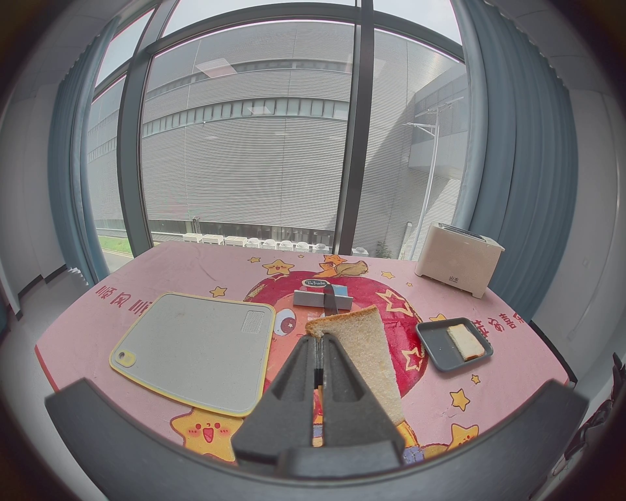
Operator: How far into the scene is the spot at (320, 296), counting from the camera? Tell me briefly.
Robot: Looks like 32.0 cm.
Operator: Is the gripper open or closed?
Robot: Closed on a slice of bread
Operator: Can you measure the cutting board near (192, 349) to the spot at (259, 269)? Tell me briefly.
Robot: 25.8 cm
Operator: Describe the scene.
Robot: A gripper holds a slice of bread over a table with a pink cartoon-print cloth. A cutting board, a white toaster and a dark tray holding a pale yellowish block are on the table. Behind it, a large window with blue-grey curtains looks out on a grey building.
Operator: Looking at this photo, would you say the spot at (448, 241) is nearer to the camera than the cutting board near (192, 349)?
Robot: No.
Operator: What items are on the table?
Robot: Cutting board, bread slice, toaster, dark tray with a pale block, small stand
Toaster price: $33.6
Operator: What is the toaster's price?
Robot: $33.6
